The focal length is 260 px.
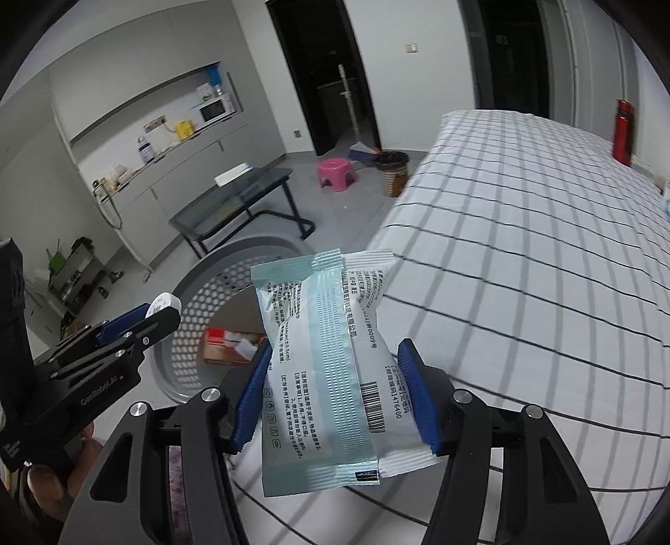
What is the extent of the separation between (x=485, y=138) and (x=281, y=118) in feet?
9.023

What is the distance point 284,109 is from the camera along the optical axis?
7.597 feet

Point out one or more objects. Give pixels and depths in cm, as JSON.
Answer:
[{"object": "checked bedsheet", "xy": [524, 252], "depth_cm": 20.1}, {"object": "pale blue-and-white sealed packet", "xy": [327, 369], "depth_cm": 8.9}]

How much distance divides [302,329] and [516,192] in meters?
0.336

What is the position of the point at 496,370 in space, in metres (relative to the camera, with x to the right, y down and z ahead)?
(0.110, 0.057, 0.145)

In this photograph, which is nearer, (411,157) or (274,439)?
(274,439)

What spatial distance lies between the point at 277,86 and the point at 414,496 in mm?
3080

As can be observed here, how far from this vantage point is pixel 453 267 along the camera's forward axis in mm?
213

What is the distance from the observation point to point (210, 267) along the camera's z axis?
38.2 cm

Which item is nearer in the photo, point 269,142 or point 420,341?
point 420,341

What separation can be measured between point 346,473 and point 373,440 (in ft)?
0.052

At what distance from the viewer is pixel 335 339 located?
9.4cm

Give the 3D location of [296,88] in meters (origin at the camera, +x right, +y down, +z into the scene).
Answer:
(-0.409, -2.021, 2.032)

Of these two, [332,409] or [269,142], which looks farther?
[269,142]

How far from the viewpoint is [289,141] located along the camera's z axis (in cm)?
267.4

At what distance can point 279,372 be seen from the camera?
0.092 m

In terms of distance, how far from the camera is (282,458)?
76 mm

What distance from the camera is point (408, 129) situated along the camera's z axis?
75.18 inches
